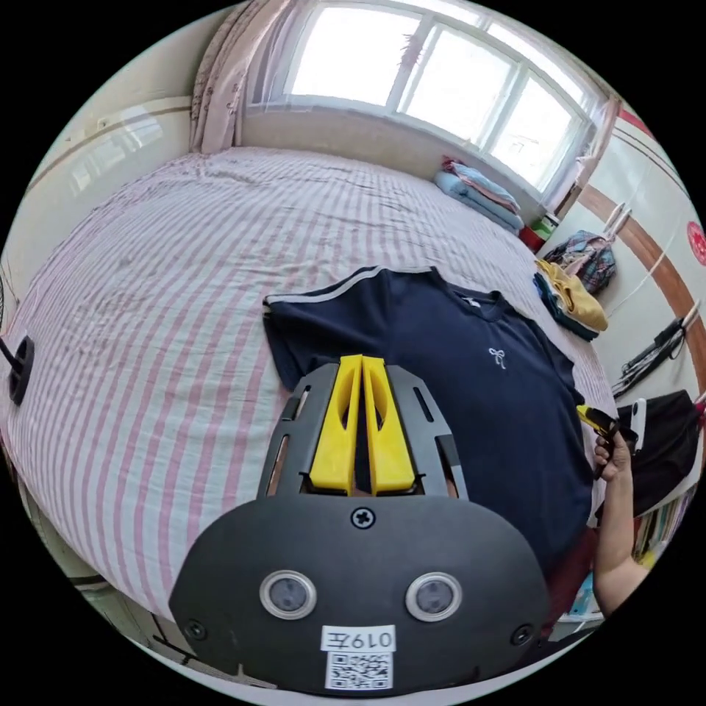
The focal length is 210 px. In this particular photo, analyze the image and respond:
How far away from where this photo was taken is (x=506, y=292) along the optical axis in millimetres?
440

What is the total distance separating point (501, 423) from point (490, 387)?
54 mm

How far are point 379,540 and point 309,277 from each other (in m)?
0.317

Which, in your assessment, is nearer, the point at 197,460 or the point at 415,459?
the point at 415,459

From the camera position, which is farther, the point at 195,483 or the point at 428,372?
the point at 428,372

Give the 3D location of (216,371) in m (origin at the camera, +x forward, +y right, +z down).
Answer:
(0.192, -0.150, 0.012)

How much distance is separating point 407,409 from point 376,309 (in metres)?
0.207

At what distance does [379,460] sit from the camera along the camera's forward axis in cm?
6.7

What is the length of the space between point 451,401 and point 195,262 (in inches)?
17.12

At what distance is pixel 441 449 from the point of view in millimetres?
71

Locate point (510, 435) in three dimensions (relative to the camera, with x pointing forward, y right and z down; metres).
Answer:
(0.225, 0.209, 0.103)

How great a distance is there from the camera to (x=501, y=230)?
0.791m

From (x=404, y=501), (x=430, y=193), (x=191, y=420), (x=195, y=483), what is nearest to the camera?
(x=404, y=501)

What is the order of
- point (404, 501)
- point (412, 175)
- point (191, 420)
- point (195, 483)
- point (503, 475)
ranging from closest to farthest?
point (404, 501) < point (195, 483) < point (191, 420) < point (503, 475) < point (412, 175)

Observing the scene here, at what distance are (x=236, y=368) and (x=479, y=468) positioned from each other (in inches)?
11.59

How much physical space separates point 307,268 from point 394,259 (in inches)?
6.76

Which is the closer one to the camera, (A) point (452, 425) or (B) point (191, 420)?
(B) point (191, 420)

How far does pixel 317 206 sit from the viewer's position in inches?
16.92

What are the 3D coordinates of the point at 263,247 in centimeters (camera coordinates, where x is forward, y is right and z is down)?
(30.9, -16.2, -19.4)

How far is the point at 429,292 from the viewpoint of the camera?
32.2 cm

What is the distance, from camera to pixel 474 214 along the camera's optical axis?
79.8 centimetres

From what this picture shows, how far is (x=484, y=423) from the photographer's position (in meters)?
0.227

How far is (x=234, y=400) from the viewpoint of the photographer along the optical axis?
185mm
